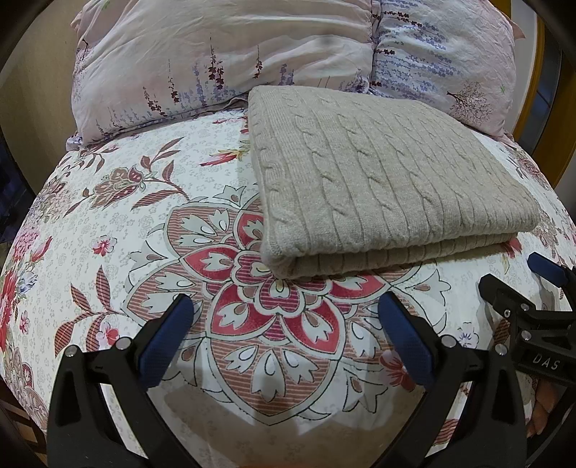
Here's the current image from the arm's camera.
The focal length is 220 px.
Operator: Compare the depth of point x=424, y=82 and point x=148, y=291; which is closer to the camera?
Robot: point x=148, y=291
Operator: Between point x=96, y=257 and point x=148, y=291, how far is it? Give it in millimeters.
Robot: 69
Operator: Is point x=334, y=192 in excess of 200 mm from the lens?
Robot: No
